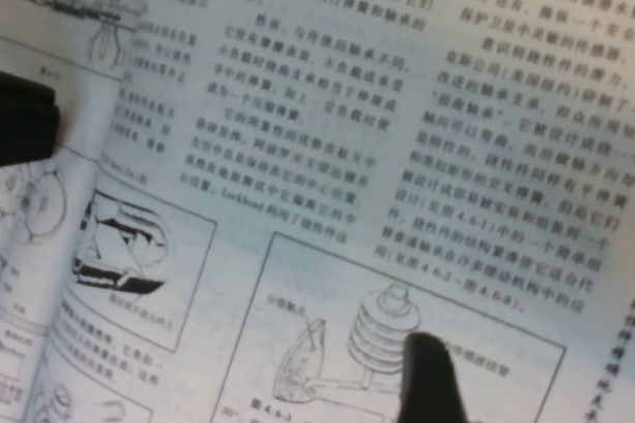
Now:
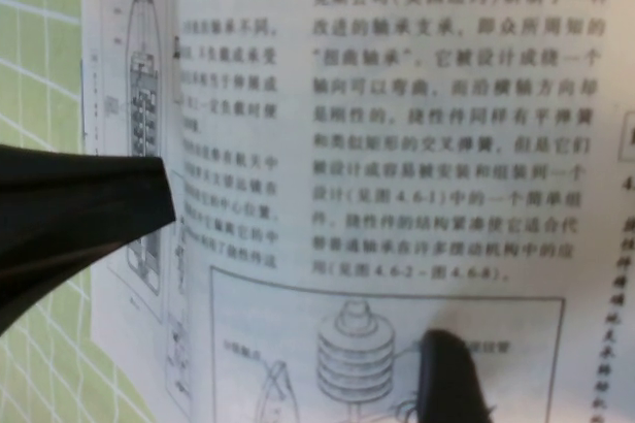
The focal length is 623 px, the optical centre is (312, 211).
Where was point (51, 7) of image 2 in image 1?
out of view
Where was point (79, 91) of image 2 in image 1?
out of view
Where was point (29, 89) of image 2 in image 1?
out of view
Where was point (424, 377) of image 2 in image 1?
on the gripper
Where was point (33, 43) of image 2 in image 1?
out of view
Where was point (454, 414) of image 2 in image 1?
on the gripper
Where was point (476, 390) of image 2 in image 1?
on the gripper
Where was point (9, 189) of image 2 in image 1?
out of view
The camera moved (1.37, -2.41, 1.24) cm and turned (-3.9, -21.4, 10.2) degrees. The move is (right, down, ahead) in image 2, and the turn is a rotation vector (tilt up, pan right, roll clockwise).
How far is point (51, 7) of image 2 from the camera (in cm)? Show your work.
In image 1: out of view, so can't triangulate
Estimated depth ≈ 33.8 cm
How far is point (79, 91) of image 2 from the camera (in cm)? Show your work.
In image 1: out of view, so can't triangulate
Estimated depth ≈ 32.4 cm
